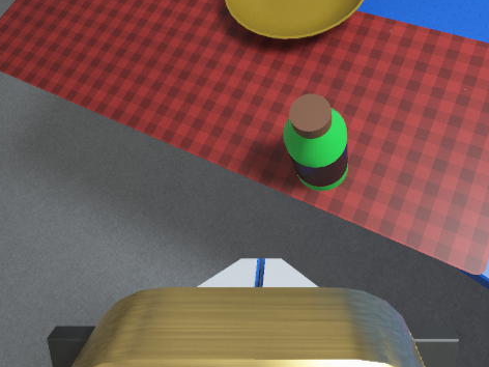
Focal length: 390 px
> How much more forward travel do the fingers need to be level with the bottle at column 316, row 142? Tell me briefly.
About 124 millimetres along the axis.
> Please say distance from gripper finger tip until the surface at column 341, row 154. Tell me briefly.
154 millimetres from the fingertips.
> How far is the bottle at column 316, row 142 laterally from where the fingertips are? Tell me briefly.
Maybe 35 millimetres to the right.
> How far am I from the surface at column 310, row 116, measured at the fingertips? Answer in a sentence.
I'd put it at 128 millimetres.
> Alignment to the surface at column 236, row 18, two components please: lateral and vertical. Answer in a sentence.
The move is 40 millimetres to the left and 106 millimetres up.
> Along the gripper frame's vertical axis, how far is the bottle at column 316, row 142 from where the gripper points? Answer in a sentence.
It's 17 millimetres up.
